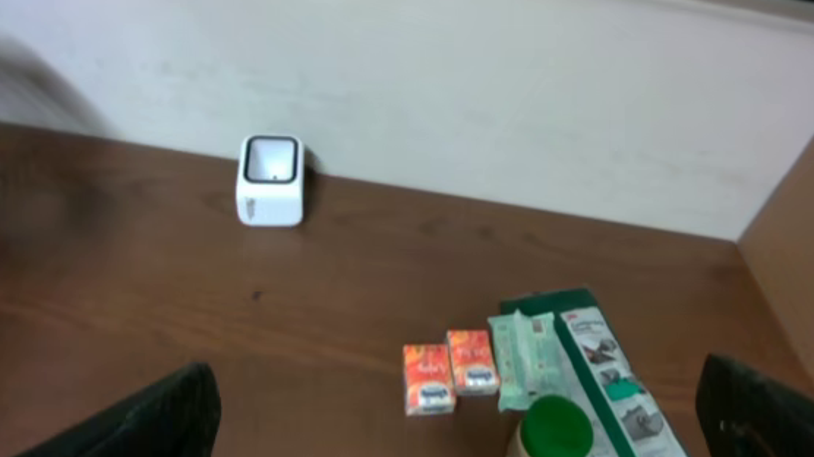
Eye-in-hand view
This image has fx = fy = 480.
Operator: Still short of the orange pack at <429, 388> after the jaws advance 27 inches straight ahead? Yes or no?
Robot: no
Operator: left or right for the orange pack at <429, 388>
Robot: left
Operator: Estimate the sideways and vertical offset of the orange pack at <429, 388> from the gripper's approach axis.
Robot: 0.9 inches left; 12.0 inches down
